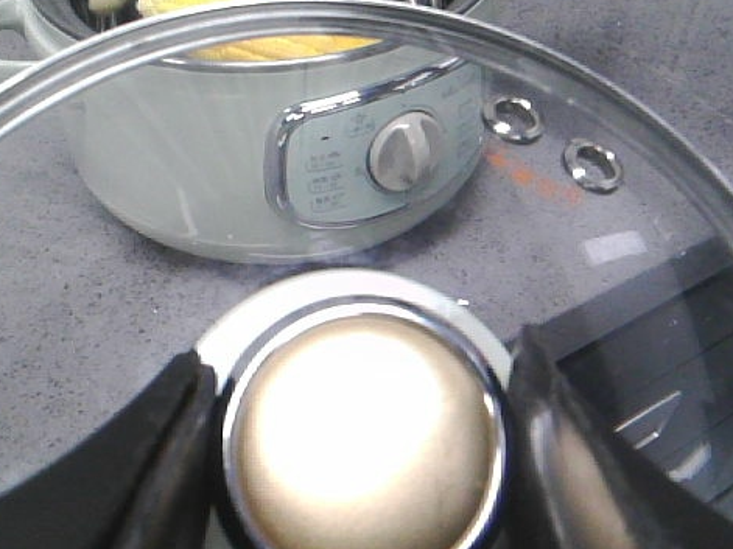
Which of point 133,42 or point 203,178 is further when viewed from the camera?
point 203,178

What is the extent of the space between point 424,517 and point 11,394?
0.315 metres

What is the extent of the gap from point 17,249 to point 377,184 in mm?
214

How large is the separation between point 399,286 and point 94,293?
0.323 meters

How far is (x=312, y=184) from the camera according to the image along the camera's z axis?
13.63 inches

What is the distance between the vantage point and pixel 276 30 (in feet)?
0.614

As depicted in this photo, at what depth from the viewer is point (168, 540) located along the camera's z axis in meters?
0.093

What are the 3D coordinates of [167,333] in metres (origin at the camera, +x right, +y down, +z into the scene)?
(-0.100, 0.030, 0.388)

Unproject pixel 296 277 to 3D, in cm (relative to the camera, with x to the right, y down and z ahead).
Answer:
(-1.1, 0.0, 12.4)

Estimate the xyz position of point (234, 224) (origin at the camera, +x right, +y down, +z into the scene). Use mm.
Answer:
(-64, -24, 368)

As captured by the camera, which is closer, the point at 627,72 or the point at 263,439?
the point at 263,439

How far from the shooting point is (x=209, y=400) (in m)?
0.108

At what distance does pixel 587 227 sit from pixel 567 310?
64 millimetres

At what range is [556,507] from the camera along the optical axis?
95mm

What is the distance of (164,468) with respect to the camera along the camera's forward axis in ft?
0.299

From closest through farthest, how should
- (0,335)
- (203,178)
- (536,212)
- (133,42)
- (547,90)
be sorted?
(133,42) < (547,90) < (203,178) < (0,335) < (536,212)

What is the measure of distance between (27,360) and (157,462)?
12.68 inches

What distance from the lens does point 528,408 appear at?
0.107 metres

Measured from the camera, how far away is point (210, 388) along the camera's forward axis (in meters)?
0.110

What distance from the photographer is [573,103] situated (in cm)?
20.0

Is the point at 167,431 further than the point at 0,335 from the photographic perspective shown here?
No

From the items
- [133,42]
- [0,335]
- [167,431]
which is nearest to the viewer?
[167,431]

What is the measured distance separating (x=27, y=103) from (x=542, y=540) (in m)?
0.147
